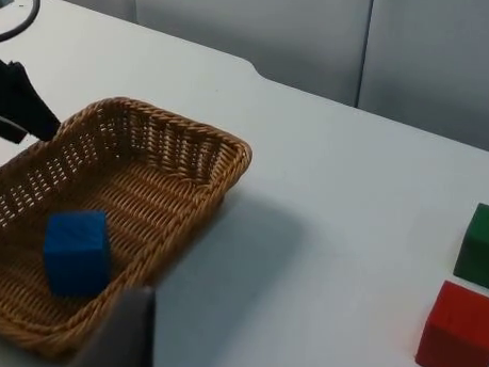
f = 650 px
<question>Determine whether the blue cube at [76, 242] is narrower than 3 cm. Write 1 for yes and 0 for no.</question>
<answer>0</answer>
<question>Let me check the distance from the red cube at [466, 321] to the basket at [130, 159].</question>
<answer>approx. 37 cm</answer>
